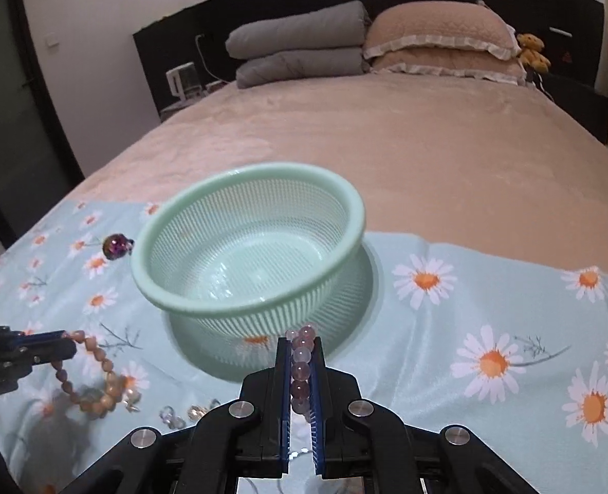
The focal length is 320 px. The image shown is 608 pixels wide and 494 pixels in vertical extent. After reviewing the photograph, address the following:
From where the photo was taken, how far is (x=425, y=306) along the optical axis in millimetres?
253

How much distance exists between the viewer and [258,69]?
1275 mm

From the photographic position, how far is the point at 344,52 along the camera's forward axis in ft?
3.811

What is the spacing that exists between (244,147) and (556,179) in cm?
58.6

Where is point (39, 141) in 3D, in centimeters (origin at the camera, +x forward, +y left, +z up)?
(127.8, 150.9, 65.2)

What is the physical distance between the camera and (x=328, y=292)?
262mm

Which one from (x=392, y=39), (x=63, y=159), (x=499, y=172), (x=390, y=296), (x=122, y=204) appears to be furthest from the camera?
(x=63, y=159)

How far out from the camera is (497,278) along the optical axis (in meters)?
0.257

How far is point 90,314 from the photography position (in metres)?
0.307

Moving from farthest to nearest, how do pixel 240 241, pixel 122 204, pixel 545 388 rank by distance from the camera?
pixel 122 204, pixel 240 241, pixel 545 388

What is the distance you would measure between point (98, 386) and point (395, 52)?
56.50 inches

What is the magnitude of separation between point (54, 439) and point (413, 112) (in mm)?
852

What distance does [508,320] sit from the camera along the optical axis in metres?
0.222

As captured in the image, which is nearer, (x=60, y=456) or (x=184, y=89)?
(x=60, y=456)

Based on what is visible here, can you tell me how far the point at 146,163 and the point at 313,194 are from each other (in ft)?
1.939

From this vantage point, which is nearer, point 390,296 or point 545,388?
point 545,388

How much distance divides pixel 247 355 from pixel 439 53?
1.350 metres

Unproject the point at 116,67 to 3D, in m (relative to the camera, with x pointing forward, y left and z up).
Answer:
(1.679, 1.294, 1.300)

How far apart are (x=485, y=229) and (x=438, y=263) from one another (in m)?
0.092

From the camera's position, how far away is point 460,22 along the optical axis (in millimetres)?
916

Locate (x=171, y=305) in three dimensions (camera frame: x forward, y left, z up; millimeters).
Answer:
(203, 92, -40)

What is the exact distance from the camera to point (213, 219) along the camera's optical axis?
0.356m
